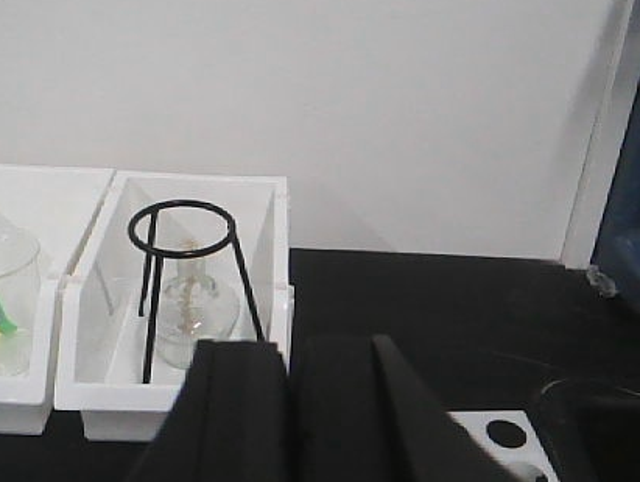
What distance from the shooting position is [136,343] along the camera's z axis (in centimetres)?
63.0

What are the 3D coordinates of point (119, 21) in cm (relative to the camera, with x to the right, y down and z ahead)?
(-18.1, -19.8, 67.4)

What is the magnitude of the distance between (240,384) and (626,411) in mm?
608

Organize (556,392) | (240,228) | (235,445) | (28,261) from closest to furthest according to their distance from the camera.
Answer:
(235,445), (28,261), (556,392), (240,228)

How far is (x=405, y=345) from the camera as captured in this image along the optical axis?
2.229 ft

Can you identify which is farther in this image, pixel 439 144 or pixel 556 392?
pixel 439 144

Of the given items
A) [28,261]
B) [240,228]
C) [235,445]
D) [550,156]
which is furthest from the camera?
[550,156]

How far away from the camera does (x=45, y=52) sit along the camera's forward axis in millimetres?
687

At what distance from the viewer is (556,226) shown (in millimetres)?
803

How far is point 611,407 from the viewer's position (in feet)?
2.099

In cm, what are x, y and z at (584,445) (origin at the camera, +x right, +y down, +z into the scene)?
(20.1, 15.4, 60.4)

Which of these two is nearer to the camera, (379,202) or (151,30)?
(151,30)

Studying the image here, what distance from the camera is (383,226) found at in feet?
2.613

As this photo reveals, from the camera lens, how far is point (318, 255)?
2.618 ft

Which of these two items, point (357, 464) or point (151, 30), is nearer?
point (357, 464)

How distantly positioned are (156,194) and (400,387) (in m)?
0.608

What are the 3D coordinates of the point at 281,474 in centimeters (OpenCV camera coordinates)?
(-0.4, 2.5, 8.4)

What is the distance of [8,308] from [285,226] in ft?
0.747

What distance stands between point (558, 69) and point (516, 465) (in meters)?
0.398

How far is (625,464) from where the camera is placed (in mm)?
593

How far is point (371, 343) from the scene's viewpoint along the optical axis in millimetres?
114

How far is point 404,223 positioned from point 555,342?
0.188 m

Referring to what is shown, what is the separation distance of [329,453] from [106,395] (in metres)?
0.453
